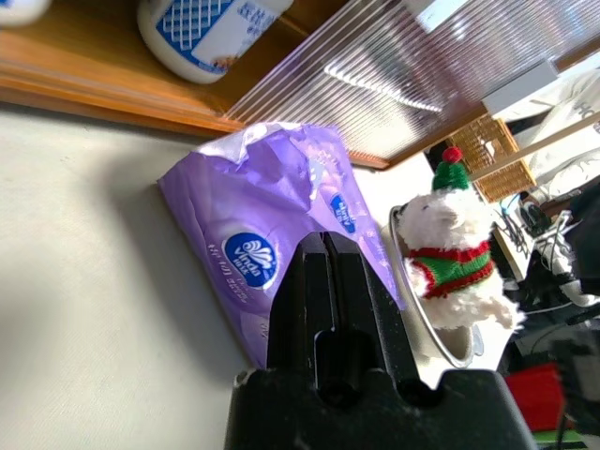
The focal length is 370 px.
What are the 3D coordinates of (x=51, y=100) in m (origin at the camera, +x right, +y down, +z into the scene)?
(-0.109, -0.056, 0.159)

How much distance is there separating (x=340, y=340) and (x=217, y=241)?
12.0 centimetres

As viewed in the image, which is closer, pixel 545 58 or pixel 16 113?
pixel 16 113

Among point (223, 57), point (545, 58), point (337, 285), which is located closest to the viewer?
point (337, 285)

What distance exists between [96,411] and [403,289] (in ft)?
0.81

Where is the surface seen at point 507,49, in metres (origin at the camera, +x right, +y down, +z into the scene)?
(0.169, -0.146, 0.296)

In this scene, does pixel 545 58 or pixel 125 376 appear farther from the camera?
pixel 545 58

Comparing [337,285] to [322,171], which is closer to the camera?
[337,285]

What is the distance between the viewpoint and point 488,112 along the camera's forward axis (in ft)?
1.24

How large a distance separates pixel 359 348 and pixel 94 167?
0.16m

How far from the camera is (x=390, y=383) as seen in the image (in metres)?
0.06

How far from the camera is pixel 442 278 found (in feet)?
1.08

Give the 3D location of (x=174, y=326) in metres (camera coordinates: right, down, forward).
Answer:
(-0.058, 0.046, 0.170)

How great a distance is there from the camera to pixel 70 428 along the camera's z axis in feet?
0.41

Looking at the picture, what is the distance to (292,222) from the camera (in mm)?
198

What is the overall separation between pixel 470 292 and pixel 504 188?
0.84 metres

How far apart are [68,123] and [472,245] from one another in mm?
308

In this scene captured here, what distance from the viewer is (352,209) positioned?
0.797ft

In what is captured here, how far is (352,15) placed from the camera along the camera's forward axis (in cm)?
19.3

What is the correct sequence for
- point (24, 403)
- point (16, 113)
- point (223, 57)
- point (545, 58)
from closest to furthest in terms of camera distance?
point (24, 403) < point (16, 113) < point (223, 57) < point (545, 58)

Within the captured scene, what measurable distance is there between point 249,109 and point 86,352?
0.17m

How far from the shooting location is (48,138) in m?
0.16

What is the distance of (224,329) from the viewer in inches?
7.27
